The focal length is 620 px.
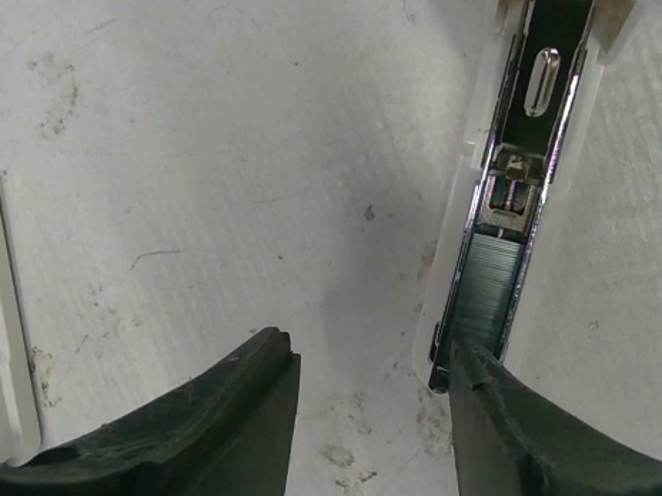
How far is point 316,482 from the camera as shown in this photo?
0.194m

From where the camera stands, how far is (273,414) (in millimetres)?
122

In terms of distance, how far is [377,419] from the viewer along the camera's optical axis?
185 millimetres

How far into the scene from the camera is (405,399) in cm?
18.2

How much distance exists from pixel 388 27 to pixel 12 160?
0.125 metres

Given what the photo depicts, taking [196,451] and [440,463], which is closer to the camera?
[196,451]

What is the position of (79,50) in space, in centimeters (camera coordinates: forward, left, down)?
(19.2, 7.4, -5.8)

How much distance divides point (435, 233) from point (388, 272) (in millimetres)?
18

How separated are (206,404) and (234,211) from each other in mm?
97

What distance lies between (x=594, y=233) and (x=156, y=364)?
0.458ft

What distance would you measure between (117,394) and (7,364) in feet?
0.118

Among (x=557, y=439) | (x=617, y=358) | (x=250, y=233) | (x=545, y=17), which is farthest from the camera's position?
(x=250, y=233)

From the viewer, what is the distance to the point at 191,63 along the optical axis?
183 mm

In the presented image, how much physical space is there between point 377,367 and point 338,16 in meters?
0.100

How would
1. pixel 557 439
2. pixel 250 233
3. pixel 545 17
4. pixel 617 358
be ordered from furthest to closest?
pixel 250 233
pixel 617 358
pixel 545 17
pixel 557 439

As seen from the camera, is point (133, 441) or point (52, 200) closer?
point (133, 441)

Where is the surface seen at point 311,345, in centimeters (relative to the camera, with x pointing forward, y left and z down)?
(18.7, 0.5, 3.0)

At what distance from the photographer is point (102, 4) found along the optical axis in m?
0.187

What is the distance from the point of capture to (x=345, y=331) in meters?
0.184

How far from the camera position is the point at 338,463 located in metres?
0.191

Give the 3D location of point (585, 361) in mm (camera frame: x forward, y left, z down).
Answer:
(166, -71, 32)

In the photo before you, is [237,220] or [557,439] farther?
[237,220]

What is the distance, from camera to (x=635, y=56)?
151mm
